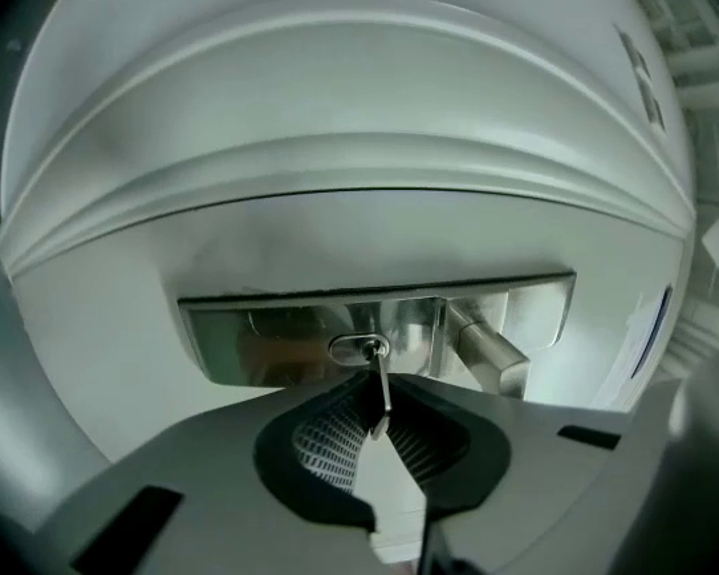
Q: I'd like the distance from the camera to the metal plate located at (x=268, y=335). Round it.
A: 12 centimetres
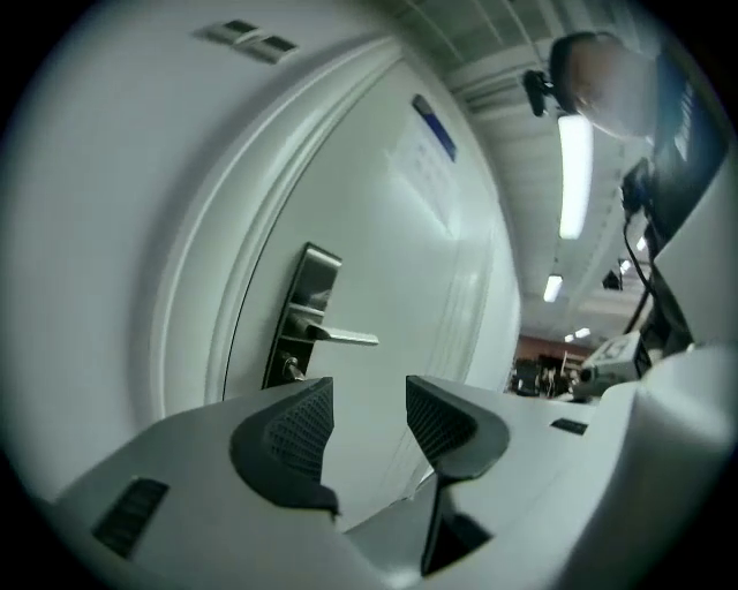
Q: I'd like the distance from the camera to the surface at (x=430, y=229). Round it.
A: 49 centimetres
